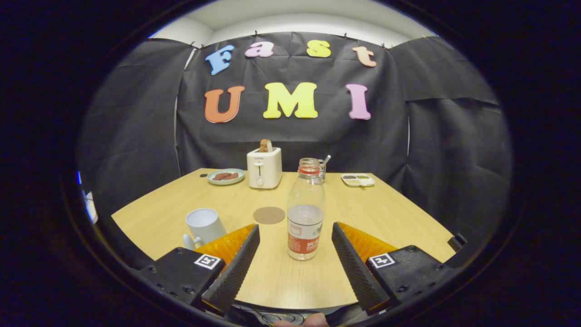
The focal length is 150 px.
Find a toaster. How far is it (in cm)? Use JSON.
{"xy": [265, 161], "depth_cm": 56.9}
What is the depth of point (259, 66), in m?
0.84
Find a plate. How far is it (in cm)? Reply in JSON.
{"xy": [230, 170], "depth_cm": 80.0}
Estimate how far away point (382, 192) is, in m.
0.54
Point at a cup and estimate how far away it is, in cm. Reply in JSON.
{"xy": [202, 219], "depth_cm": 26.3}
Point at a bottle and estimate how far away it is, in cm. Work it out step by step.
Location: (305, 212)
Opposite edges: (287, 208), (323, 209)
Apparent size = sqrt((323 - 287)^2 + (209 - 208)^2) = 36 px
Actual size ≈ 5.3 cm
Depth = focal length * actual size / apparent size = 150 * 5.3 / 36 = 22.1 cm
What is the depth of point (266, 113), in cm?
89.1
